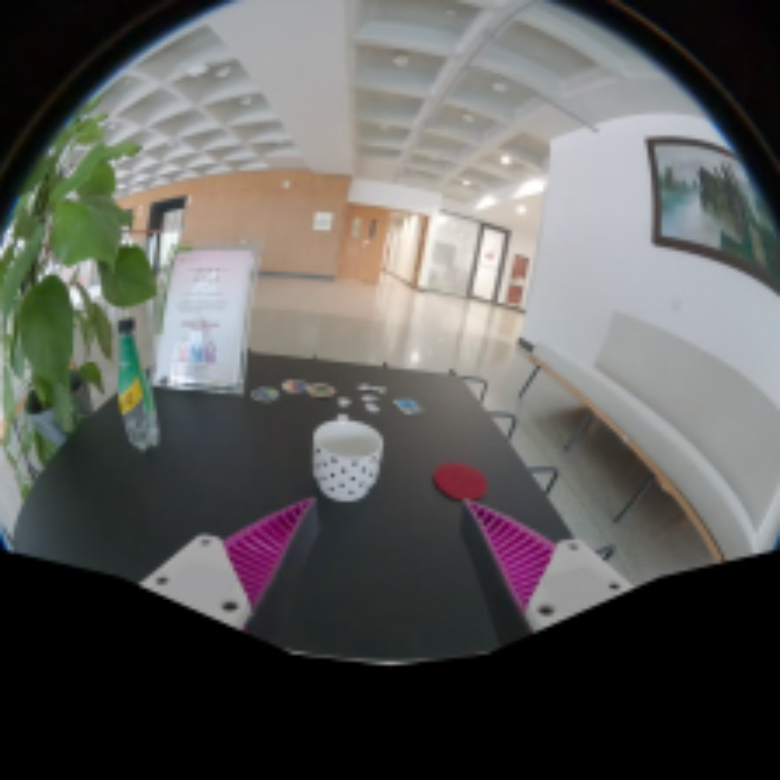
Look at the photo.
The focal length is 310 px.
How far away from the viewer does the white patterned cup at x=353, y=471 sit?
About 35.7 centimeters
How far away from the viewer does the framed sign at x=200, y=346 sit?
About 56.0 centimeters
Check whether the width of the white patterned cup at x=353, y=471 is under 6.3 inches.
Yes
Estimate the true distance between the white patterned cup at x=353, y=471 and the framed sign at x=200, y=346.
About 46.0 centimeters
